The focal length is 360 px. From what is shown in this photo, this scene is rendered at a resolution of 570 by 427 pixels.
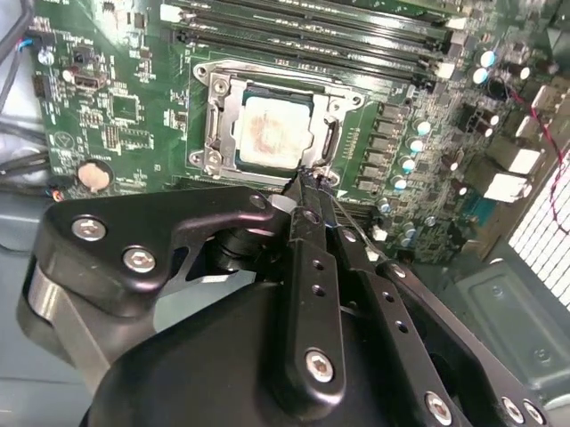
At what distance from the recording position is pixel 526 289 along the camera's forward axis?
20.8 centimetres

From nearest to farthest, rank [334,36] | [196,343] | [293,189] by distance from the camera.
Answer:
[196,343]
[293,189]
[334,36]

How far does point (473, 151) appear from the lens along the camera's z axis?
23.6 centimetres

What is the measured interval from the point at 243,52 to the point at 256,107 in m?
0.030

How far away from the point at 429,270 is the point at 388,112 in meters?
0.139

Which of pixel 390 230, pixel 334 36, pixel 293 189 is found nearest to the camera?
pixel 293 189

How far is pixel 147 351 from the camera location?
5.8cm

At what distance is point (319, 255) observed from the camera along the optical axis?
0.096 m

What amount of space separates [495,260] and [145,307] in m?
0.242

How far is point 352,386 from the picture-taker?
0.069 meters

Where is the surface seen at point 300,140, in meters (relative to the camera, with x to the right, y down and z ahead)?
(0.011, -0.044, 0.222)

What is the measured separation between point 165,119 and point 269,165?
0.071m

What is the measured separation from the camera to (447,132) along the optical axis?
0.229 m

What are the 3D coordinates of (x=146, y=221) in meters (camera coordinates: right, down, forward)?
(-0.031, 0.002, 0.080)

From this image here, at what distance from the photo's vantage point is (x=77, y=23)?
19.0 cm

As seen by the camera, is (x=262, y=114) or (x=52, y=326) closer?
(x=52, y=326)

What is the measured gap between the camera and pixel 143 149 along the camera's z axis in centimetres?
23.0

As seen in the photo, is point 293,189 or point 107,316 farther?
point 293,189

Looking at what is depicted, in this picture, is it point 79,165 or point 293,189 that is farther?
point 79,165

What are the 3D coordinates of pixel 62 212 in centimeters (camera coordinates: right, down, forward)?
(-4.4, 0.0, 7.0)

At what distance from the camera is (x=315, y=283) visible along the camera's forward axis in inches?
3.31

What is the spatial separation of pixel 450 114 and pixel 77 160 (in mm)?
245
